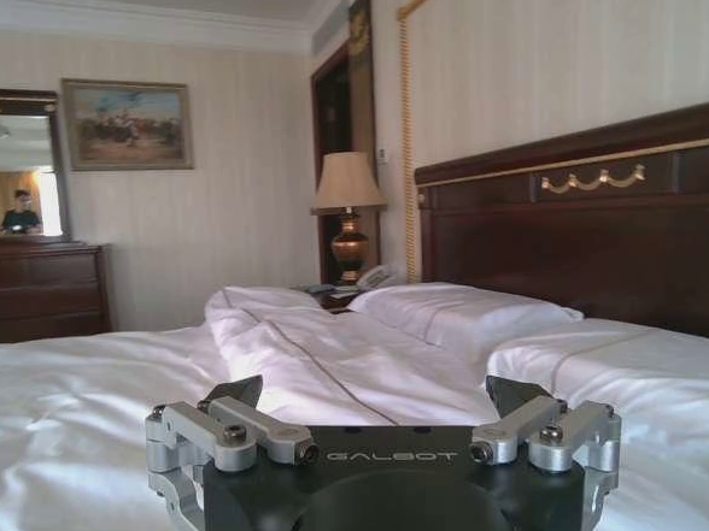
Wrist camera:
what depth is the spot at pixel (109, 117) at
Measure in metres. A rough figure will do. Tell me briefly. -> Along the camera's viewing axis, the spot at pixel (109, 117) is 3.23 m out.
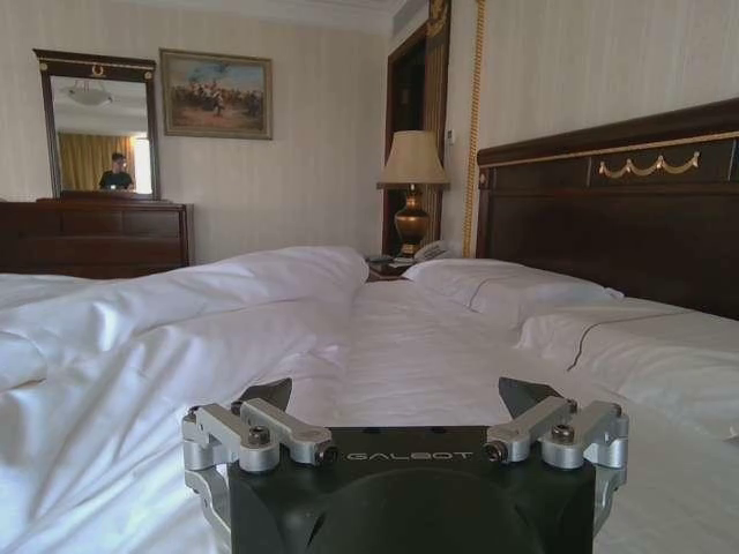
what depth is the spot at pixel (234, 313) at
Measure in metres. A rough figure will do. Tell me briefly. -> Along the camera's viewing axis, the spot at pixel (234, 313) is 0.58 m out.
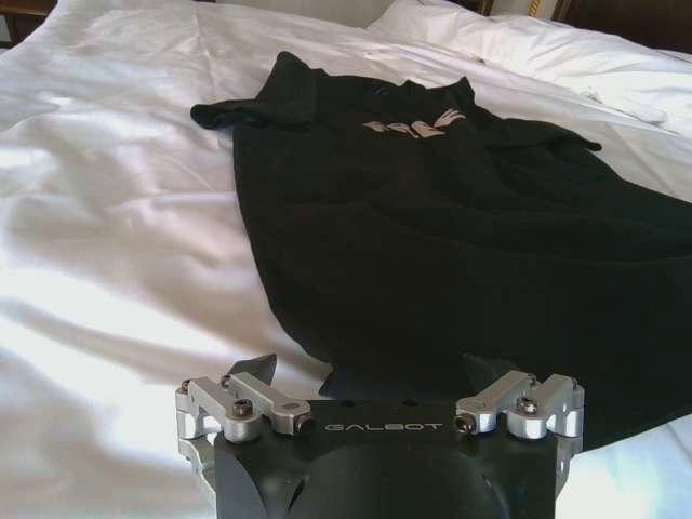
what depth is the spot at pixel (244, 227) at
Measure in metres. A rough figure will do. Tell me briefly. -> Along the camera's viewing axis, the spot at pixel (244, 227) is 0.30 m out.
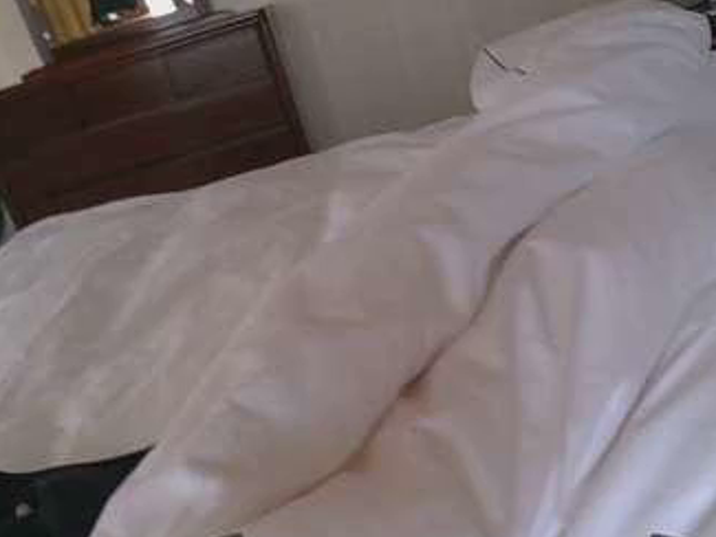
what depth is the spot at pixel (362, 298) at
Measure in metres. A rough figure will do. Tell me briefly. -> Along the camera's viewing axis, the spot at pixel (362, 298) is 0.39 m out.
